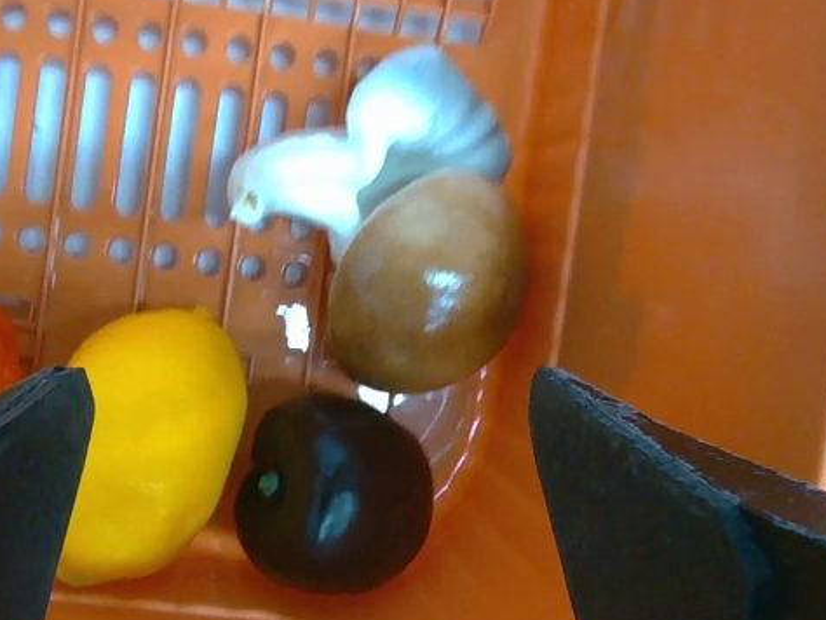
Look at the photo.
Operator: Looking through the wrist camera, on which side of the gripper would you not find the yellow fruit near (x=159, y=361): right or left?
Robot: Right
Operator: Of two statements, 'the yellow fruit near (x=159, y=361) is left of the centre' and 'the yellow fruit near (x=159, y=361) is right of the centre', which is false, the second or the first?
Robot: The second
